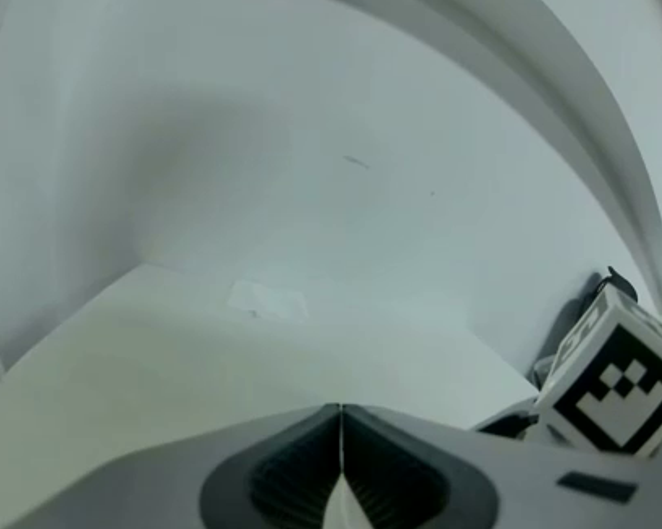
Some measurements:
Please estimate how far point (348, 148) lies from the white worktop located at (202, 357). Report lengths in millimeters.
379 millimeters
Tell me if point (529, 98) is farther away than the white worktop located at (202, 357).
yes
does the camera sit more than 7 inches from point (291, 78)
yes
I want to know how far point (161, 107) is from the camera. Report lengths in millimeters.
320 millimeters
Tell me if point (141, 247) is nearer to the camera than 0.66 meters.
yes
